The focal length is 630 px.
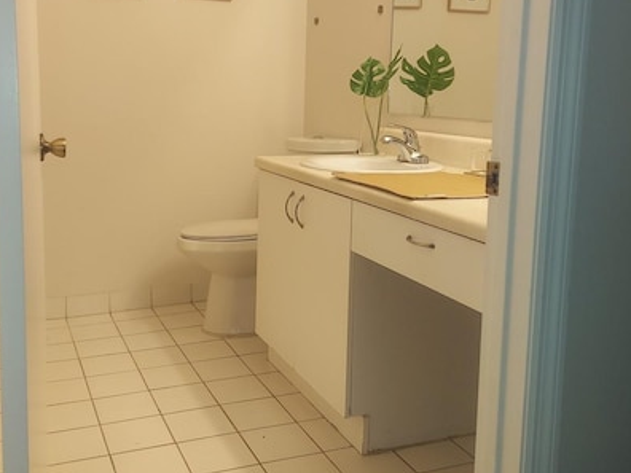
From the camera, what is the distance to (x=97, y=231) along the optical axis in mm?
2832

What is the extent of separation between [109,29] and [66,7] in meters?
0.20

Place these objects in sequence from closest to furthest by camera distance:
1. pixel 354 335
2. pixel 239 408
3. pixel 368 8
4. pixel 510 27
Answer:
pixel 510 27, pixel 354 335, pixel 239 408, pixel 368 8

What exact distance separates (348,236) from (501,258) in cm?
70

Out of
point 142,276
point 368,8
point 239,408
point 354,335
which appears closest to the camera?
point 354,335

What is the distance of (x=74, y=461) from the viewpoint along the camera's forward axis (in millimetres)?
1749

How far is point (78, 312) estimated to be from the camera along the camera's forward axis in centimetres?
287

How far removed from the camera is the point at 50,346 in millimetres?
2528

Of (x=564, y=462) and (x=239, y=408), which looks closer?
(x=564, y=462)

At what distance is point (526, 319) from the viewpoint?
1.01 m

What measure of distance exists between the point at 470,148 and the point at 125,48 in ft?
5.26

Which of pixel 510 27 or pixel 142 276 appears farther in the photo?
pixel 142 276

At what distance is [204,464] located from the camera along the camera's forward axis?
1.78m

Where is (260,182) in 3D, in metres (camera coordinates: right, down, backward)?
(-0.20, -0.19, -2.23)

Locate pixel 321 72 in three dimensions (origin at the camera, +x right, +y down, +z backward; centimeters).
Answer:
(2, -77, -292)

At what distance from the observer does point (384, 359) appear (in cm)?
182

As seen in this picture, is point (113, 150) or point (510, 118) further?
point (113, 150)

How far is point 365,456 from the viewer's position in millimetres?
1878

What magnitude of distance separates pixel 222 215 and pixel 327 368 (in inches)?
54.5

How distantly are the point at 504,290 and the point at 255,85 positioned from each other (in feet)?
7.18

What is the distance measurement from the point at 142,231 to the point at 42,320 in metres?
1.56

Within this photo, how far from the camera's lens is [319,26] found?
9.48 ft

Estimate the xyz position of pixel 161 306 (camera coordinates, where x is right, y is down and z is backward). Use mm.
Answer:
(-747, 338, -3035)
